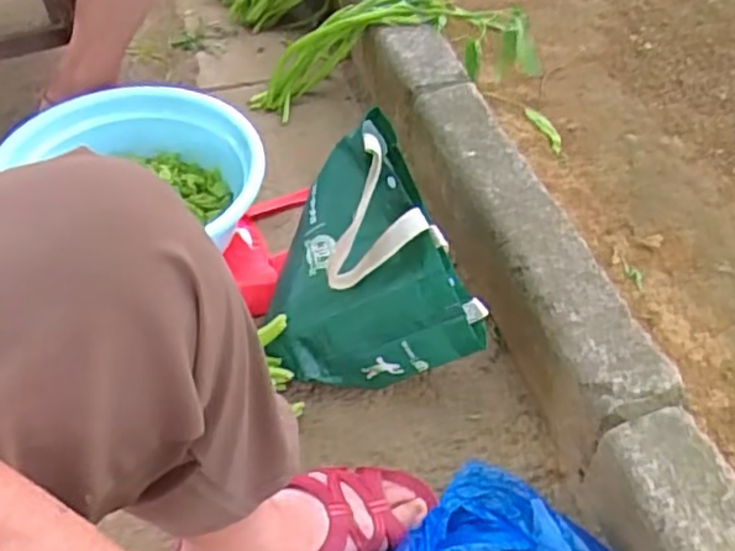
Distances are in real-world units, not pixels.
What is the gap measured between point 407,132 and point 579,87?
0.35 m

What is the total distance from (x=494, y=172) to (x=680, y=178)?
35.1 cm

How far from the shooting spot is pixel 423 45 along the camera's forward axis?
3.414 feet

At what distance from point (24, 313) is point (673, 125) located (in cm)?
107.9

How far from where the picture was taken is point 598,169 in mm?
1055

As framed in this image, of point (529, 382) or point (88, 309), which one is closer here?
point (88, 309)

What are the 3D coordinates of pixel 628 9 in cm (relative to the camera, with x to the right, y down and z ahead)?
(48.7, -49.7, 137.1)

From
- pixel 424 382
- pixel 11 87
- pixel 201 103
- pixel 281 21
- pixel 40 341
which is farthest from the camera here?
pixel 281 21

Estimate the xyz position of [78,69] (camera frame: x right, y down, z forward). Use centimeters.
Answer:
(-40.8, -29.1, 104.0)

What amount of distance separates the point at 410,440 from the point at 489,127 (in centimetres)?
40.7

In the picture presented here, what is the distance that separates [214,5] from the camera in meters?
1.35

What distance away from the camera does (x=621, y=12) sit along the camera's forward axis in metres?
1.37

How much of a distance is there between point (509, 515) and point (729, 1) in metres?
1.21

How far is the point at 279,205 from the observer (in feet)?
3.26

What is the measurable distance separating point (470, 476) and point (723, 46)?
39.06 inches

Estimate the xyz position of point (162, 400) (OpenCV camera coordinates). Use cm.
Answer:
(-9.0, 5.5, 32.4)

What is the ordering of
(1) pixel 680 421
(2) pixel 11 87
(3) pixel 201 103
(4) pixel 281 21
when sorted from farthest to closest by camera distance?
1. (4) pixel 281 21
2. (2) pixel 11 87
3. (3) pixel 201 103
4. (1) pixel 680 421

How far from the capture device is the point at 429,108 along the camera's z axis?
970 millimetres

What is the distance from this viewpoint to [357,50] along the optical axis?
1142mm

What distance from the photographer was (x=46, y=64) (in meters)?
1.04

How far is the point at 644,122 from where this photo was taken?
1.15 m

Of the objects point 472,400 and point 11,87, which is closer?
point 472,400

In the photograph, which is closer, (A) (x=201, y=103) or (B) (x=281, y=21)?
(A) (x=201, y=103)
